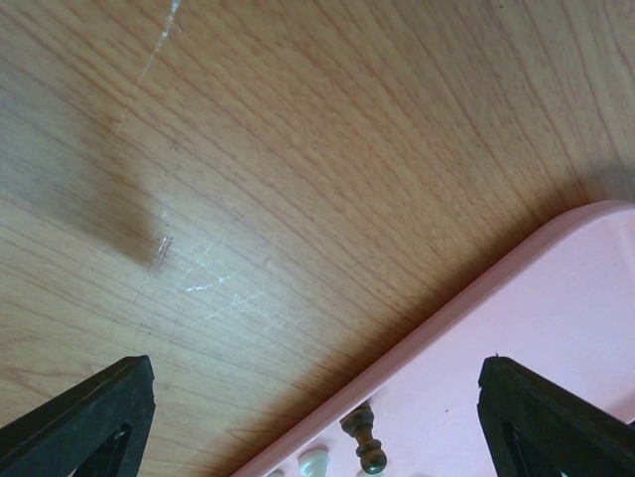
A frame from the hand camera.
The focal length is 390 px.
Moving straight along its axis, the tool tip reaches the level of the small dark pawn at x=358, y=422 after 4.8 cm.
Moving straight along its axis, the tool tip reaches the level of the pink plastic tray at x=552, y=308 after 7.6 cm.
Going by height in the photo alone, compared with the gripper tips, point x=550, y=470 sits lower.
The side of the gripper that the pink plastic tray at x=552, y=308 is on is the right.
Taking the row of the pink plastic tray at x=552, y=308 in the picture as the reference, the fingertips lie below it.
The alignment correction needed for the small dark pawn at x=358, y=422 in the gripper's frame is 1.9 cm to the right and 7.1 cm down.
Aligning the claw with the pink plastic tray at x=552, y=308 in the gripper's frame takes 10.8 cm to the right and 3.1 cm down.
